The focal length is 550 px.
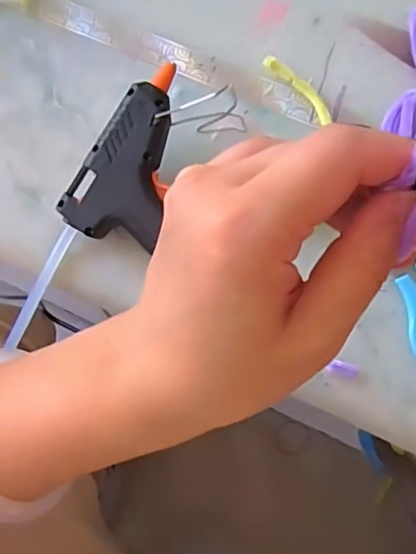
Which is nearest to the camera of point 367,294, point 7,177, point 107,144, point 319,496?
point 367,294

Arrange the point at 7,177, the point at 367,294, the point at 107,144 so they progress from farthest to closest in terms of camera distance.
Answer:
1. the point at 7,177
2. the point at 107,144
3. the point at 367,294

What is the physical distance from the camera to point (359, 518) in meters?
0.712

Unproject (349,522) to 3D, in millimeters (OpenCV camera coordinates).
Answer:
(176, 305, 715)

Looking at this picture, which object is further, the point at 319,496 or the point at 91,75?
the point at 319,496

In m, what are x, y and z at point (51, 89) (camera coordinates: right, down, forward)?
(-0.107, -0.128, 0.368)

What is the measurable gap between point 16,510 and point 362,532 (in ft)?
1.950

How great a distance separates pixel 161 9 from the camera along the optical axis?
38.8 centimetres

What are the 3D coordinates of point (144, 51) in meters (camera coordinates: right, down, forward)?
(-0.045, -0.158, 0.375)

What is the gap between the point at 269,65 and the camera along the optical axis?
366 millimetres

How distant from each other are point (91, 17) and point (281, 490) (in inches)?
24.28

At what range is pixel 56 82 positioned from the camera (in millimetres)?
369

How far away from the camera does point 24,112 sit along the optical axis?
1.201 ft

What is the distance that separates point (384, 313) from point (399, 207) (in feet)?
0.558

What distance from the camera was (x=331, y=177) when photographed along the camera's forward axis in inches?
5.93

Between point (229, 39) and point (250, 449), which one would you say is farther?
point (250, 449)

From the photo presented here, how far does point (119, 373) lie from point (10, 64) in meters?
0.275

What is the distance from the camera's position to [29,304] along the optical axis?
0.336 metres

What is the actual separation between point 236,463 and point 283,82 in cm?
54.2

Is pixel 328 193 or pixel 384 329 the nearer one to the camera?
pixel 328 193

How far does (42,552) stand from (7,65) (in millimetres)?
327

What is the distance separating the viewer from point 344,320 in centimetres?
17.1

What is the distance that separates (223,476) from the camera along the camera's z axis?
0.753 metres
